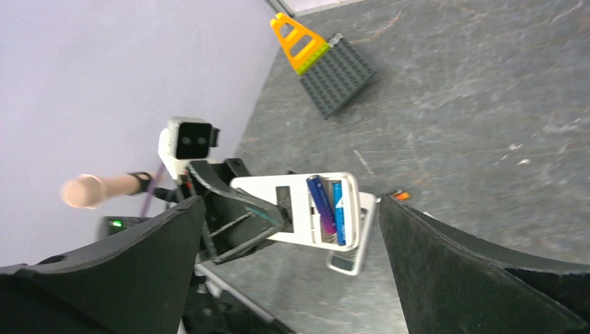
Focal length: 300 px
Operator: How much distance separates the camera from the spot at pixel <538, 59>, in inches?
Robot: 16.8 inches
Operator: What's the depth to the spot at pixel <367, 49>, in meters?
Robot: 0.633 meters
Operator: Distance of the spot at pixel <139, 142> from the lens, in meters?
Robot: 0.660 meters
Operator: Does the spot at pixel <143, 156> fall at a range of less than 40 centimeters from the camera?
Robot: Nope
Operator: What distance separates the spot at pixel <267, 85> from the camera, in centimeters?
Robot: 80.4 centimeters
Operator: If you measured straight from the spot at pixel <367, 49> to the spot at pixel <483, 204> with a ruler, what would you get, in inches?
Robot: 15.4 inches
